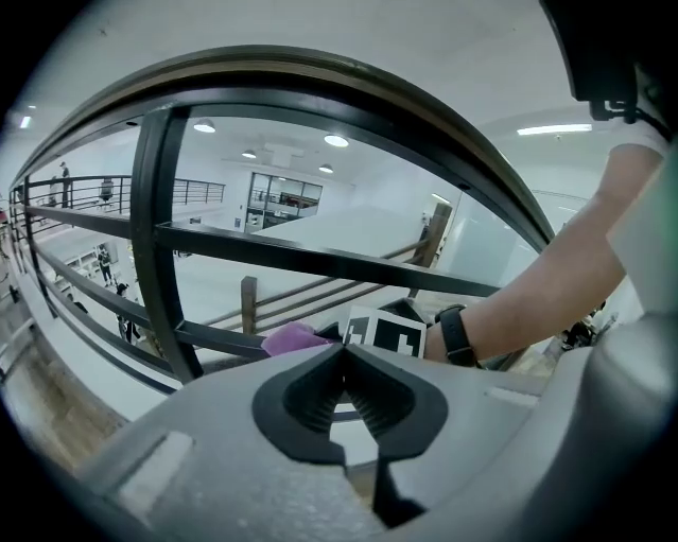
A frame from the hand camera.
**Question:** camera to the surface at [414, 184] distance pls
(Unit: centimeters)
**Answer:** 242.5 cm

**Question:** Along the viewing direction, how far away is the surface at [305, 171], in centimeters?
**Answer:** 590.4 cm

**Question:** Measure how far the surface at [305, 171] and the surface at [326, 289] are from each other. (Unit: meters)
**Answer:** 6.082 m

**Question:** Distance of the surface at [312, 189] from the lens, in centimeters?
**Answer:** 660.2 cm

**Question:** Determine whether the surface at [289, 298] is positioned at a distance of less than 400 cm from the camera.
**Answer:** yes

